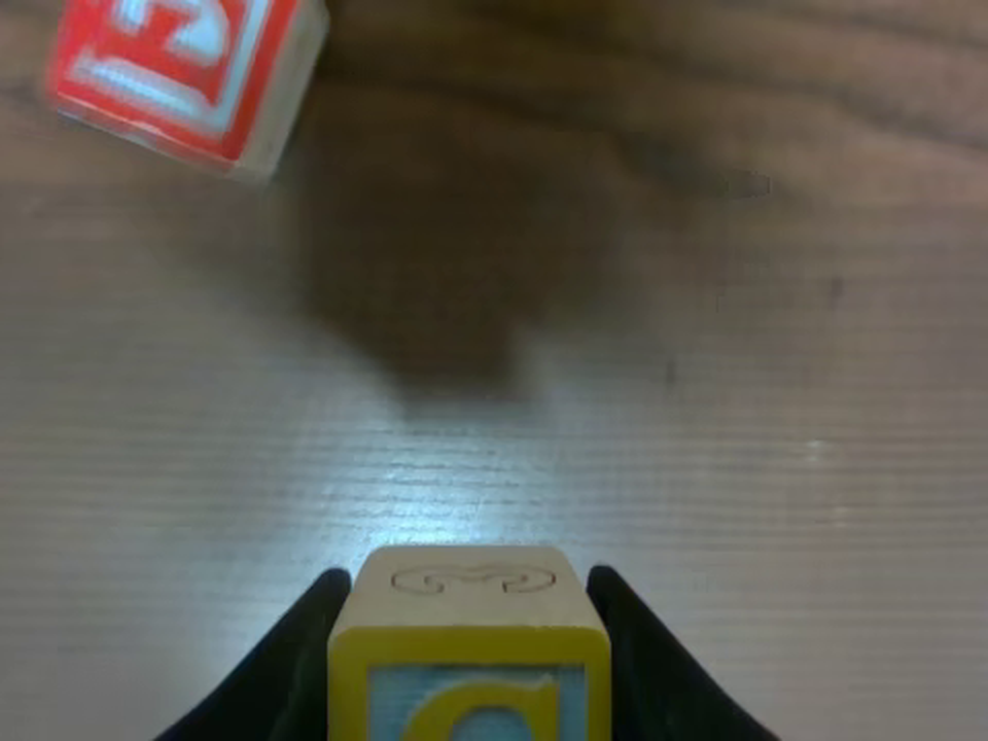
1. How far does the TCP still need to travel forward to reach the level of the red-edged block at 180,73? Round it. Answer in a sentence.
Along the tool axis, the red-edged block at 180,73 sits beyond the tool tip by 3 cm.
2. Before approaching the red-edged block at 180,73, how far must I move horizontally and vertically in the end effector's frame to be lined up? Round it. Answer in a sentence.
It's 4 cm to the left and 7 cm up in the gripper's frame.
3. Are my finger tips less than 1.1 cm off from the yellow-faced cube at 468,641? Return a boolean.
false
